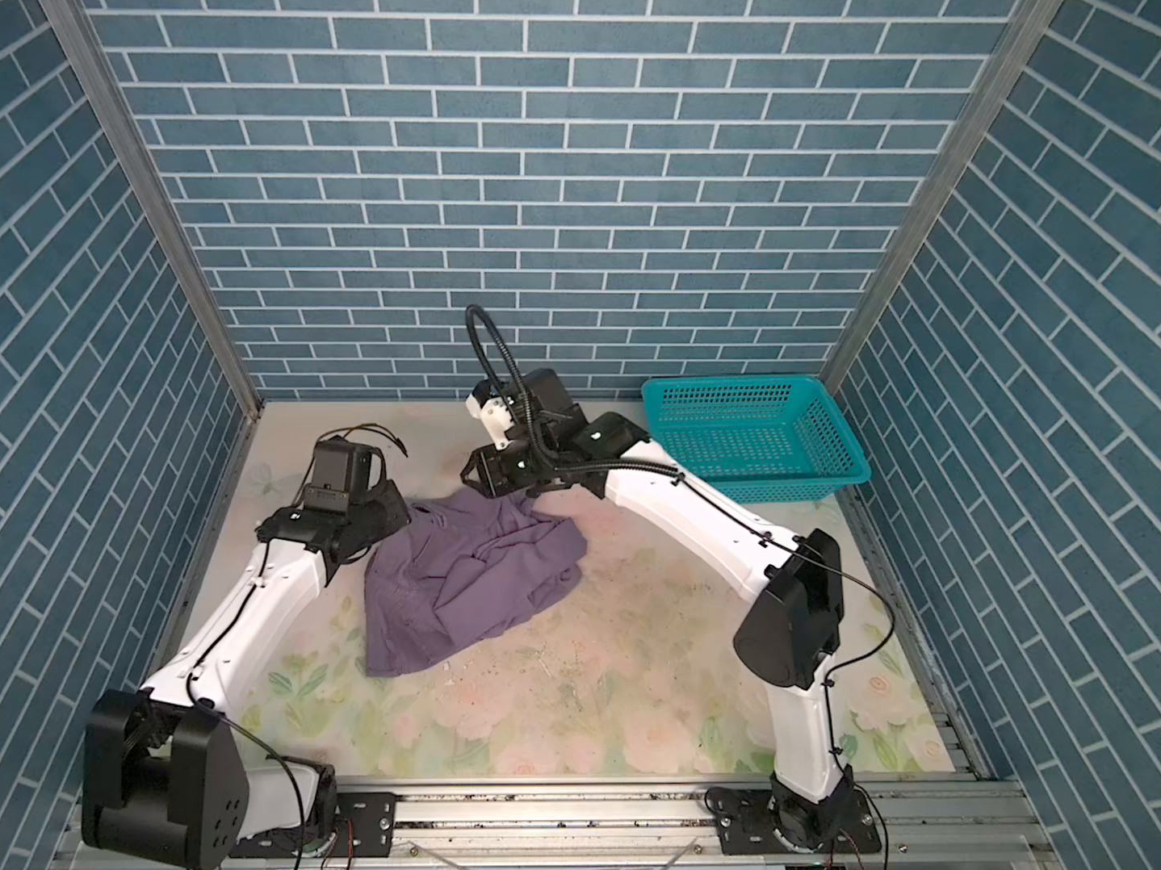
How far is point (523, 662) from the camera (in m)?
0.890
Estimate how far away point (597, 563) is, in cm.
100.2
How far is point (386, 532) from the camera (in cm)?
76.7
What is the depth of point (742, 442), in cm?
117.7
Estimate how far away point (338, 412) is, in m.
1.224
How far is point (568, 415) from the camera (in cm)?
65.3
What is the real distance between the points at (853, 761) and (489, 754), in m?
0.495
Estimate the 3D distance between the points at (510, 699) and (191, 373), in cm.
77.8
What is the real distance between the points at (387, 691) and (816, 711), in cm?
56.6
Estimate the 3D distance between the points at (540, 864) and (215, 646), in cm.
51.6
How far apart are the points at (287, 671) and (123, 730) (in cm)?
49.3
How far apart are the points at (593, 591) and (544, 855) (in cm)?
36.7
